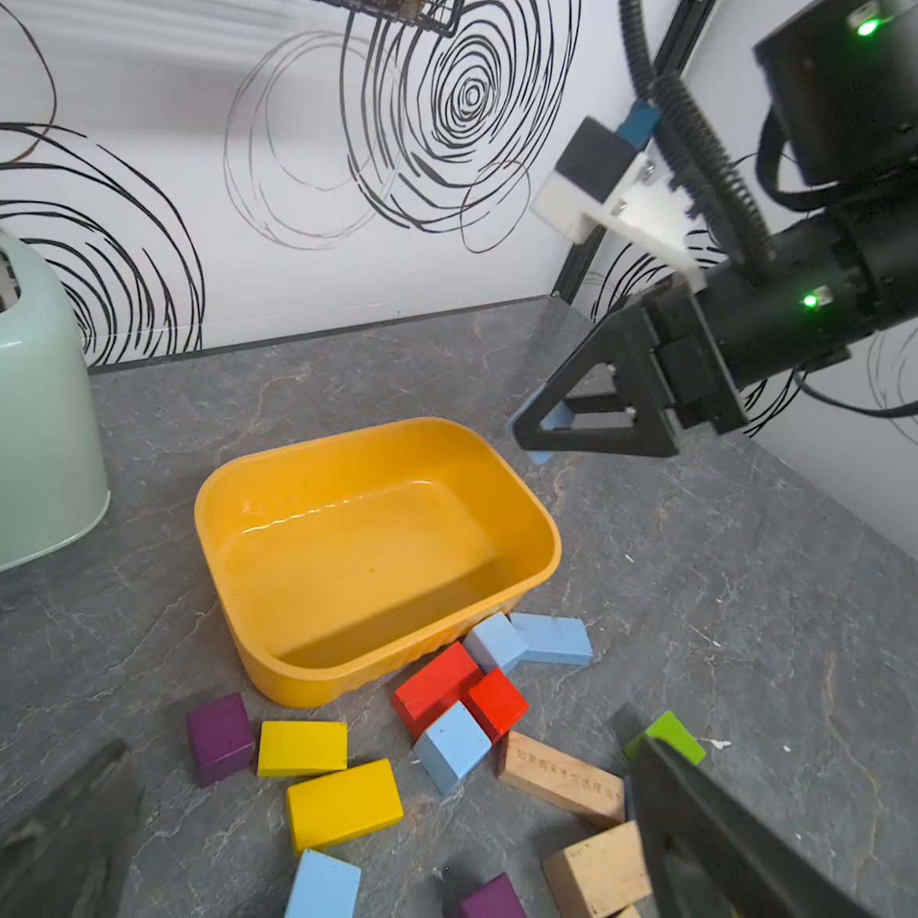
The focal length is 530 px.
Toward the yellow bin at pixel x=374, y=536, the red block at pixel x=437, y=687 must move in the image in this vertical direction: up.
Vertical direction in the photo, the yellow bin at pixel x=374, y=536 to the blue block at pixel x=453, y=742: down.
